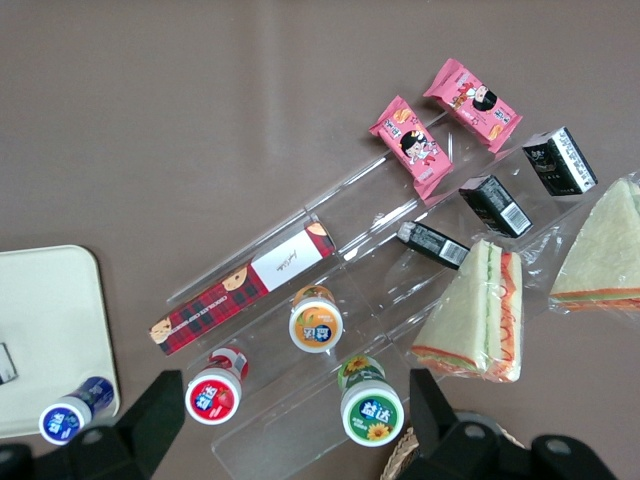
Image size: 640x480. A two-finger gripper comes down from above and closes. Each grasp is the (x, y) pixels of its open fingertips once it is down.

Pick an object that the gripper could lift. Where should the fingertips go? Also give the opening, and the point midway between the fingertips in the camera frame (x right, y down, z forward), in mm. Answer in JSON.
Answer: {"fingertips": [[56, 390], [92, 426]], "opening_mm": 66, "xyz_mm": [-328, 221, 502]}

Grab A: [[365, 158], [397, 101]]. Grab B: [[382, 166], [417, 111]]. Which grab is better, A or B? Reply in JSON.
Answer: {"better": "B", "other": "off_balance"}

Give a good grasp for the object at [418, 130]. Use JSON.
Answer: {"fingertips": [[394, 180], [424, 120]]}

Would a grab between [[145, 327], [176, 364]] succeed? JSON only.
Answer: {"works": false, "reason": "slips"}

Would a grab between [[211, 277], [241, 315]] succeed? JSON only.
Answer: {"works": true}

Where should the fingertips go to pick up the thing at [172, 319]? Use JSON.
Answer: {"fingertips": [[230, 260], [260, 305]]}

